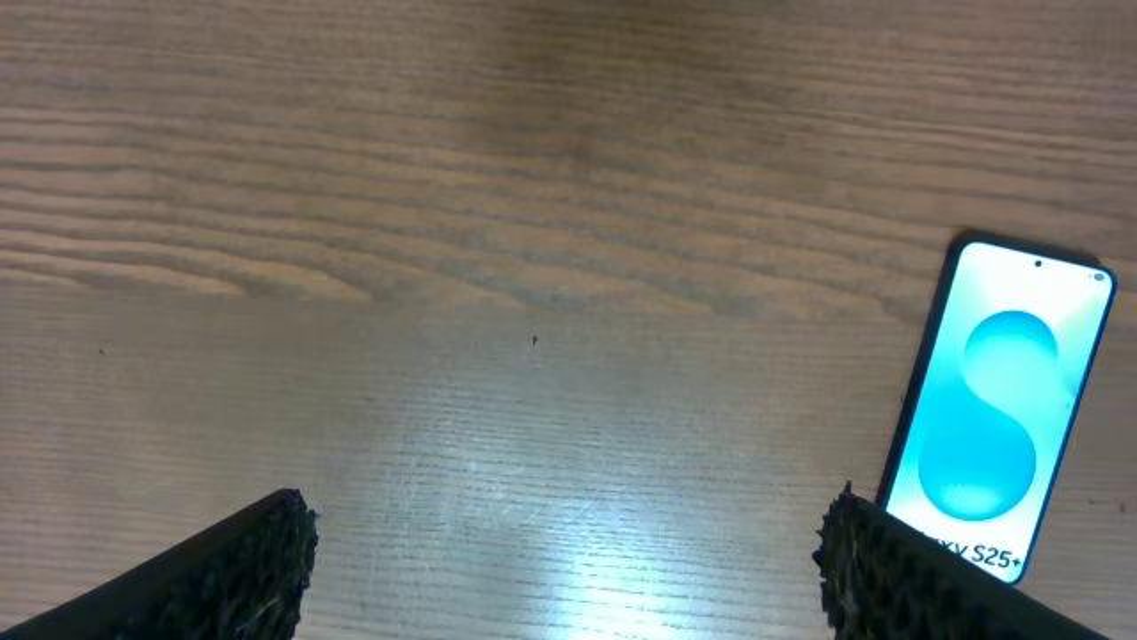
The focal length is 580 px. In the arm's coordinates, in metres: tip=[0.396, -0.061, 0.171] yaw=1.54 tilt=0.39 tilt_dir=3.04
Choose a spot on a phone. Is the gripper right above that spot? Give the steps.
Phone: at (1024, 292)
Spot straight below the gripper: (560, 366)
Gap right in the picture: about 0.213 m
Gap up in the picture: about 0.037 m
Picture right, in the arm's axes = (cos(yaw), sin(yaw)) = (cos(1.54), sin(1.54)) = (0.031, 1.000)
Picture up, in the arm's axes = (-sin(yaw), cos(yaw)) = (-1.000, 0.031)
Move = gap right * picture right + gap up * picture up = 0.213 * (0.031, 1.000) + 0.037 * (-1.000, 0.031) = (-0.030, 0.214) m
New position = tip + move = (0.396, -0.061) + (-0.030, 0.214) = (0.366, 0.153) m
Length of the move = sqrt((-0.030)^2 + 0.214^2) = 0.216 m
Lined up (within 0.02 m)? 0.216 >= 0.02, so no
